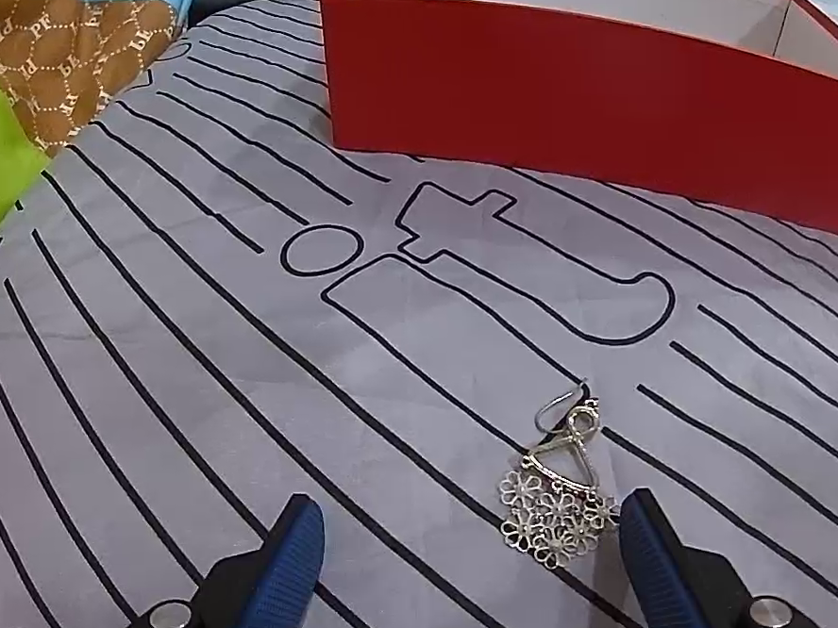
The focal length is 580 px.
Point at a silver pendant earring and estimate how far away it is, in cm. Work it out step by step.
Pixel: (559, 516)
Endpoints: (500, 484), (595, 472)
Size in the image = √((595 - 500)² + (484 - 472)²) = 96 px
True size ≈ 2.3 cm
Depth = focal length × true size / size in the image = 580 × 2.3 / 96 = 13.9 cm
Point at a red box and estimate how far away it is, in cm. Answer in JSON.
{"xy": [548, 52], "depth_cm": 17.3}
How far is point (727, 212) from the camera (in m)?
0.202
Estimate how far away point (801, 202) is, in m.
0.196
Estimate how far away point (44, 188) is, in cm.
19.5
